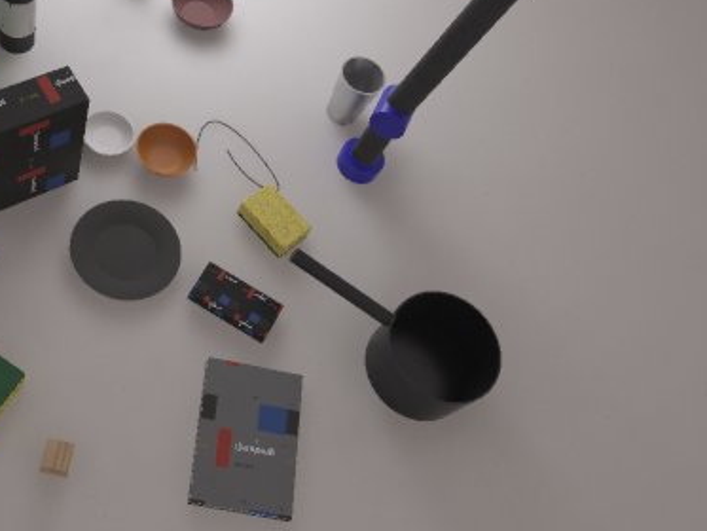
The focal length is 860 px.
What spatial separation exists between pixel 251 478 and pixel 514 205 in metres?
0.683

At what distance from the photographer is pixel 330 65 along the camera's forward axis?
60.91 inches

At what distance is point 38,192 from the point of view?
48.44 inches

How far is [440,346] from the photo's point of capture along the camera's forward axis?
1.371m

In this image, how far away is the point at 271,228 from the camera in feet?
4.333

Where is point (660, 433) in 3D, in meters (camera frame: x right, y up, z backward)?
(0.463, -0.259, -1.448)

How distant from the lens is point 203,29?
1.455 metres

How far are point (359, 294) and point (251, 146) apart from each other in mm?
338

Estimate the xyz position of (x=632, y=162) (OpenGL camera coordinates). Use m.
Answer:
(0.493, 0.187, -1.689)

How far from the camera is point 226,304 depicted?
4.094 ft

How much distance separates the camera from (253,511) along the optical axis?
114.3cm

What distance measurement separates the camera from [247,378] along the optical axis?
48.05 inches

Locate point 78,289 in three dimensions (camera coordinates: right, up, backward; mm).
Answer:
(-393, -34, -1200)

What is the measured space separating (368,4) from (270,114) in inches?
13.42

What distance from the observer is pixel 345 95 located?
1.422m
